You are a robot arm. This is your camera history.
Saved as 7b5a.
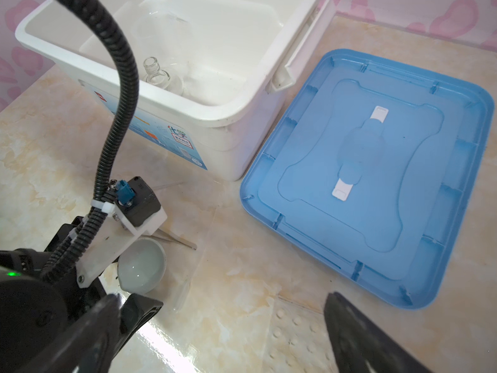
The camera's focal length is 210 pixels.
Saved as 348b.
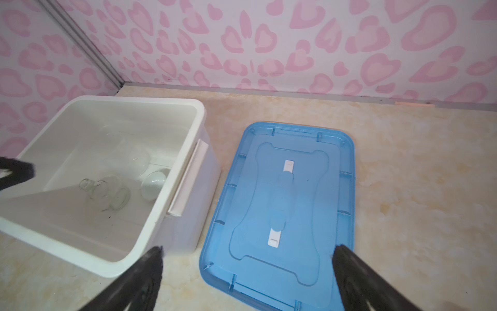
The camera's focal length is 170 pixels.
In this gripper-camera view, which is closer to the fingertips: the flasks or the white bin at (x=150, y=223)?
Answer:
The white bin
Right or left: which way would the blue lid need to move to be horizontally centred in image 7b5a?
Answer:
Left
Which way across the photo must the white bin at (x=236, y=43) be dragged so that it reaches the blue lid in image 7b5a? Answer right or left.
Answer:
Right
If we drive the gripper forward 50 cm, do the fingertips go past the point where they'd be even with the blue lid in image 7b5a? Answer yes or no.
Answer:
Yes
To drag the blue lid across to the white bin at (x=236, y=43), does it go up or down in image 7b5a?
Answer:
Up
